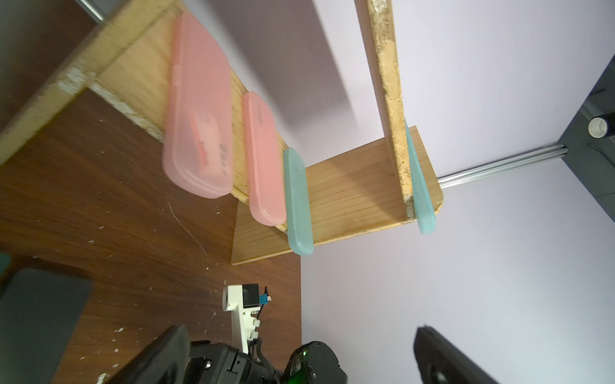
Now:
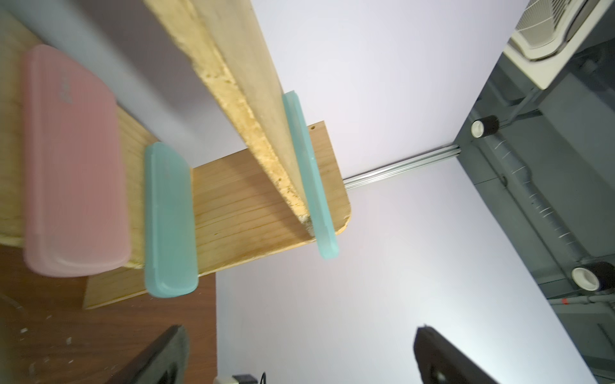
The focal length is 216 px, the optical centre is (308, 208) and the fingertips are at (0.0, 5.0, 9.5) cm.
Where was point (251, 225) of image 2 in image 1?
[353, 209]
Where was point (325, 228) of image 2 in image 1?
[427, 204]
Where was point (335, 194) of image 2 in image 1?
[429, 184]
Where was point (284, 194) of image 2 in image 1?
[401, 174]
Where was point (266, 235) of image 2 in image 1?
[366, 216]
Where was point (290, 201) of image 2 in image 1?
[403, 180]
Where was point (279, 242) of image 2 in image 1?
[377, 222]
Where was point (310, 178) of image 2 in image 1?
[415, 166]
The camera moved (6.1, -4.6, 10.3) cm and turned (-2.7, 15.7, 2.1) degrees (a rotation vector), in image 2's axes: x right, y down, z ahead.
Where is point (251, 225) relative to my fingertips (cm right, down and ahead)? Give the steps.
Same point in image 1: (353, 209)
Lens distortion: small
With the camera's turn undone = (353, 209) rotated by (2.7, -15.7, -2.1) degrees = (293, 198)
Disparity in x = 293 - 251 = 42 px
Pixels from centre = 293 - 308 = -15 px
Depth = (focal length * move right - pixels from centre * move ahead) / disparity = (216 * 6.1 - (-15) * 10.3) / 42 = (1317.6 - (-154.5)) / 42 = 1472.1 / 42 = 35.0 cm
Right of the camera: about -9.2 cm
Down from the camera: about 2.6 cm
From the fingertips = (right, down, depth) - fingertips = (-9.2, 2.6, 35.0) - (0.0, 5.0, 9.5) = (-9.2, -2.4, 25.5) cm
Between the fingers? no
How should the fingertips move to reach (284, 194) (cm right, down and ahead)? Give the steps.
Same point in image 1: (401, 174)
Lens distortion: small
With the camera's turn undone = (401, 174) rotated by (2.7, -15.7, -2.1) degrees = (336, 164)
Disparity in x = 336 - 284 = 52 px
Pixels from centre = 336 - 308 = 28 px
Depth = (focal length * move right - pixels from centre * move ahead) / disparity = (216 * 6.1 - 28 * 10.3) / 52 = (1317.6 - 288.4) / 52 = 1029.2 / 52 = 19.8 cm
Right of the camera = (x - centre x) * depth / focal length = (284 - 308) * 19.8 / 216 = -2.2 cm
Down from the camera = (y - centre y) * depth / focal length = (194 - 208) * 19.8 / 216 = -1.3 cm
From the fingertips = (right, down, depth) - fingertips = (-2.2, -1.3, 19.8) - (0.0, 5.0, 9.5) = (-2.2, -6.3, 10.3) cm
Between the fingers? no
